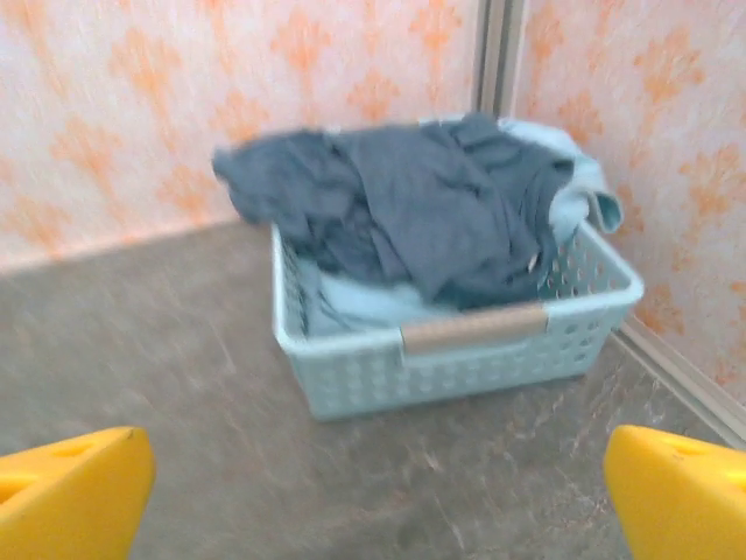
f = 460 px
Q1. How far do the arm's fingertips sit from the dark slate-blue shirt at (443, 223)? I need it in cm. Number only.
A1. 26.3

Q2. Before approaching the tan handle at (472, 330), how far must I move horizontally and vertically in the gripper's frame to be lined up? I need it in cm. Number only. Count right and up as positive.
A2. (4.9, -5.8)

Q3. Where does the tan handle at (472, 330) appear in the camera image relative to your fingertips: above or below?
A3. above

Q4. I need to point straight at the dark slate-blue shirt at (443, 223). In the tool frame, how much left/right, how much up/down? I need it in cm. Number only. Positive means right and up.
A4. (4.9, -4.1)

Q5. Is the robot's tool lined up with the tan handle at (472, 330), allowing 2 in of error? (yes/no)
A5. no

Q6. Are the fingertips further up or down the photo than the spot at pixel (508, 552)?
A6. up

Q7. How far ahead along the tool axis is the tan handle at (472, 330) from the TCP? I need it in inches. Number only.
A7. 5.3

